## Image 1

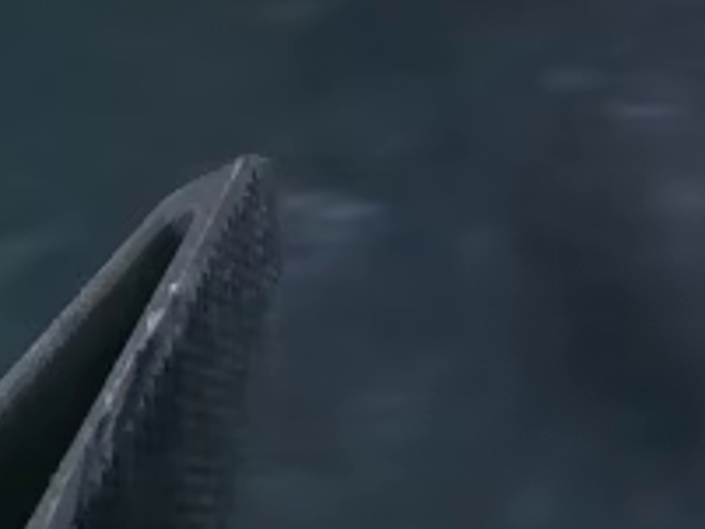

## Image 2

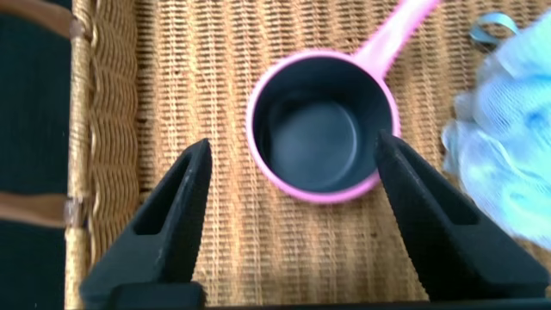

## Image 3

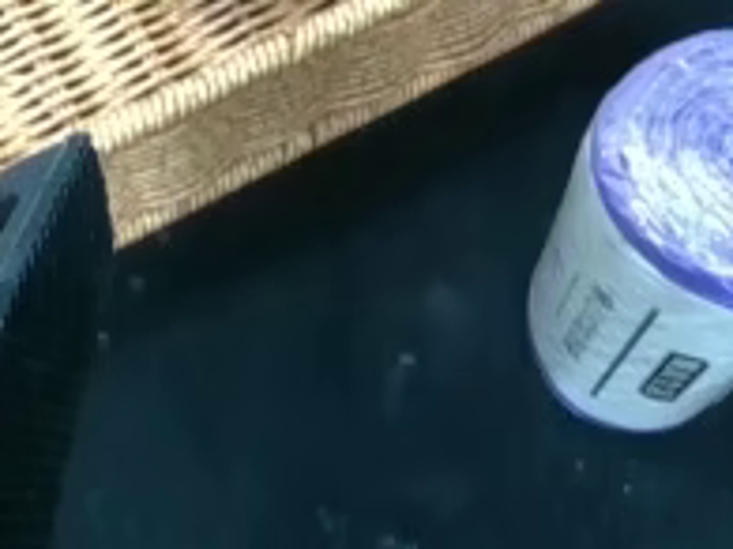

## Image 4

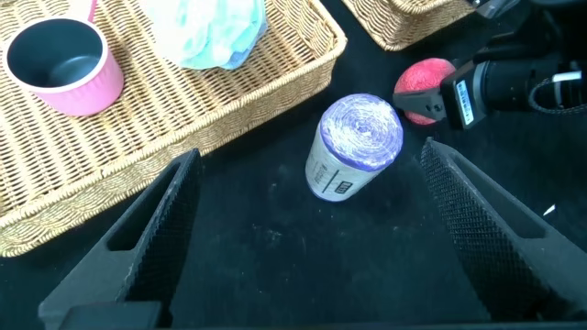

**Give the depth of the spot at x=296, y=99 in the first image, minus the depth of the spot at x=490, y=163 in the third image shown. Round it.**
-0.15 m

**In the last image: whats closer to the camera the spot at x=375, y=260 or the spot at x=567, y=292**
the spot at x=567, y=292

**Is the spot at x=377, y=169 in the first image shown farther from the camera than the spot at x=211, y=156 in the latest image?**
no

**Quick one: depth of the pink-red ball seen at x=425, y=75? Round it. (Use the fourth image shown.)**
0.32 m

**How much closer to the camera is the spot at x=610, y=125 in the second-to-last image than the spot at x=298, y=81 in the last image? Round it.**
0.06 m

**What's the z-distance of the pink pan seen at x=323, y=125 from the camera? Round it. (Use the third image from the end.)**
0.21 m

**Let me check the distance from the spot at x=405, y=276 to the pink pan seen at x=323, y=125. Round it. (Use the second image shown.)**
0.13 m

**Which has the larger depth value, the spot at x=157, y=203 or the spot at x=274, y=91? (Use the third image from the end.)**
the spot at x=274, y=91

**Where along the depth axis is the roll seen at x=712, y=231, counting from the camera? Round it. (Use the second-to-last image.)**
0.24 m

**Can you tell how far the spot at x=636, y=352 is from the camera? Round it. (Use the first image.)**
0.23 m

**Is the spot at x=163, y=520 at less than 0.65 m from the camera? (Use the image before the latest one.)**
yes

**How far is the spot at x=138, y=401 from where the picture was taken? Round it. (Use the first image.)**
0.09 m

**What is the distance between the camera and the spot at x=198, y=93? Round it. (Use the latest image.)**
0.34 m

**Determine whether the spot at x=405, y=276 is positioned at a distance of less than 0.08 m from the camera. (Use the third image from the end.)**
no

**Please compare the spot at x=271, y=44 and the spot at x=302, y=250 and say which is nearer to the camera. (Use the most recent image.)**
the spot at x=302, y=250

